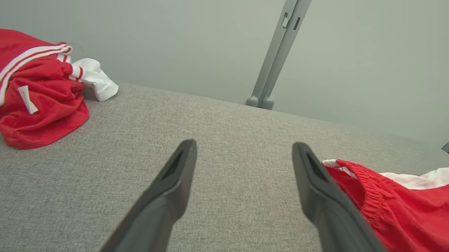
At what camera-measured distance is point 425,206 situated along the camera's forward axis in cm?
25.1

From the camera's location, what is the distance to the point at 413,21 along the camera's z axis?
0.794 metres

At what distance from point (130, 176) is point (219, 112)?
197 mm

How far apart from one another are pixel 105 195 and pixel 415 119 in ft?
4.104

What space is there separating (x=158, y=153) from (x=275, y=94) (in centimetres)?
69.1

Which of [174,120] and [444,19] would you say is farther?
[444,19]

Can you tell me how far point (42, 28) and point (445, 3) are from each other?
124.0 centimetres

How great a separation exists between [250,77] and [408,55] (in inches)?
23.10

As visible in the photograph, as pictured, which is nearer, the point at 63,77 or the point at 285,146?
the point at 63,77

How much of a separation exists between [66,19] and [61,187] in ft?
2.170

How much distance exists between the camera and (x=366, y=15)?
77.7cm

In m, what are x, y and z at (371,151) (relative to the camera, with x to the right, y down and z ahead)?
(0.276, 0.047, 0.432)

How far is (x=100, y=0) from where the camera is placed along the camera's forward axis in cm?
68.0

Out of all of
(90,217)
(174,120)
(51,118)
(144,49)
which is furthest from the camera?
(144,49)

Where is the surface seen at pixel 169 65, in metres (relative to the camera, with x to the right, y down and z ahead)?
(-0.174, -0.188, 0.793)

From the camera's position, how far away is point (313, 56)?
2.727ft

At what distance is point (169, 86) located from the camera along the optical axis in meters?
0.822

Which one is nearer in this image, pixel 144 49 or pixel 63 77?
pixel 63 77

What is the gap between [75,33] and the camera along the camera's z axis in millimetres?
716

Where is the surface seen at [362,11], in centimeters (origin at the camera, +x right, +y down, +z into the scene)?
(43.7, -36.3, 77.0)

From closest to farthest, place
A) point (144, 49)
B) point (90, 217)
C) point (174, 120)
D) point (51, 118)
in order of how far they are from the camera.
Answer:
point (90, 217), point (51, 118), point (174, 120), point (144, 49)

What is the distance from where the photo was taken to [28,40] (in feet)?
1.044

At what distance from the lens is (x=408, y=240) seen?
217mm
